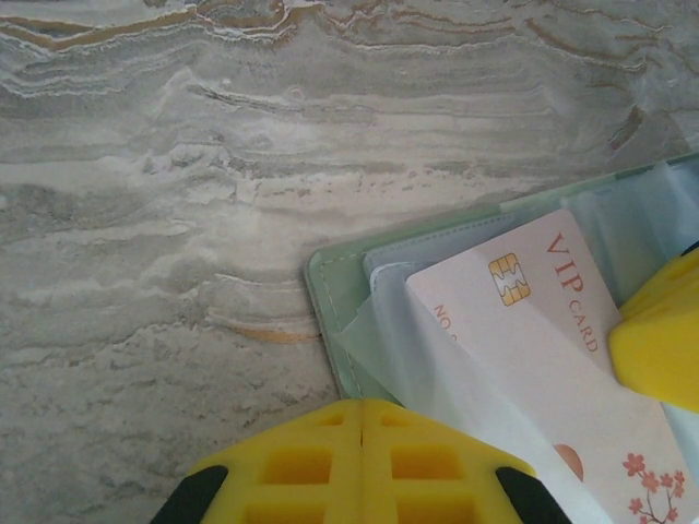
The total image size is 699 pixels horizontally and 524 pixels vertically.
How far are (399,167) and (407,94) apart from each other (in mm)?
23

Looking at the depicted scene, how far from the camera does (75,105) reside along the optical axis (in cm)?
9.1

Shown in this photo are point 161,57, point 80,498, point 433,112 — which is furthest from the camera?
point 433,112

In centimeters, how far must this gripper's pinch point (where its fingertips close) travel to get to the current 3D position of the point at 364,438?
2.2

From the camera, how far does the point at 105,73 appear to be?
0.308 feet

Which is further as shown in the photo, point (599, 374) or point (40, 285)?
point (599, 374)

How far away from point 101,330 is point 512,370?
0.292 feet

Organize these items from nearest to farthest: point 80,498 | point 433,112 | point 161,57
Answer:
point 80,498 → point 161,57 → point 433,112

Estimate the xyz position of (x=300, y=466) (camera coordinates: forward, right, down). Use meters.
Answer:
(0.071, -0.009, 0.034)

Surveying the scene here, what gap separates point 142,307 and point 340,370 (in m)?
0.044

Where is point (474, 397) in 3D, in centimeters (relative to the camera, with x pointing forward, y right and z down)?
(9.5, 2.7, 3.0)

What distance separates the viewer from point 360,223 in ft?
0.350

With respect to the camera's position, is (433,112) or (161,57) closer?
(161,57)

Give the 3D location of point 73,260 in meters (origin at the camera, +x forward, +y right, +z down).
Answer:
(0.085, -0.056, 0.000)

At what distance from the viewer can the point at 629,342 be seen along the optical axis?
0.104 meters

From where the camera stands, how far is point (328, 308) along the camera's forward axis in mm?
99

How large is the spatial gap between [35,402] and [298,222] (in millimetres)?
62

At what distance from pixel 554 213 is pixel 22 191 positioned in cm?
12.3

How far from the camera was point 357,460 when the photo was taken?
0.212 ft

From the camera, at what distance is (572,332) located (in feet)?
0.351

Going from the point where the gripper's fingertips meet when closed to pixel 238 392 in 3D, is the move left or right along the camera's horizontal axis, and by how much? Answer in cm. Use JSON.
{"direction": "left", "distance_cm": 2.6}

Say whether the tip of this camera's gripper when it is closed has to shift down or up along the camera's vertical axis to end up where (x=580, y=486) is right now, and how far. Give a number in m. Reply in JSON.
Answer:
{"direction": "down", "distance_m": 0.017}

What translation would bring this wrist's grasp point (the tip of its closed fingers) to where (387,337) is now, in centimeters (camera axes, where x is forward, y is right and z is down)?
(0.6, 0.6, -1.8)

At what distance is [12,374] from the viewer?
7.8cm

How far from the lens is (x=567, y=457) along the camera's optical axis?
0.326ft

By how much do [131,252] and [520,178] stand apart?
0.344 feet

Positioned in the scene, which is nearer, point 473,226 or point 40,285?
point 40,285
